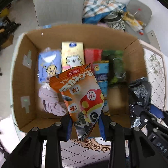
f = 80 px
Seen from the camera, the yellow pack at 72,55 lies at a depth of 20.0 cm.
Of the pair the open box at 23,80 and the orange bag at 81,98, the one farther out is the open box.
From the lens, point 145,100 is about 11.3 cm away.
